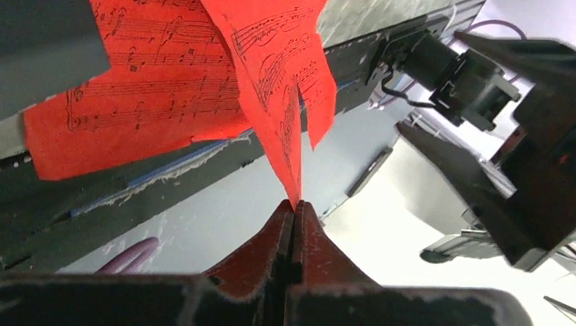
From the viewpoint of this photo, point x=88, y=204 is 27.2 centimetres away.
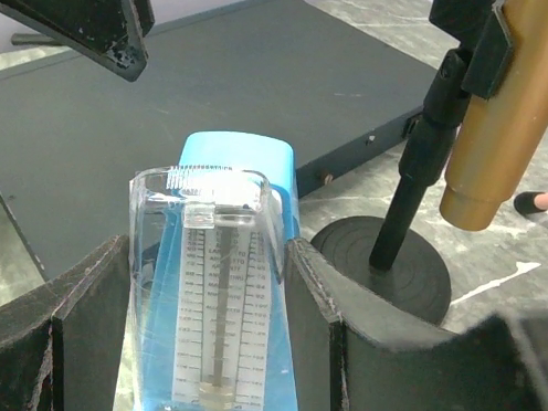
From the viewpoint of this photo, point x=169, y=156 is 39.2 centimetres away.
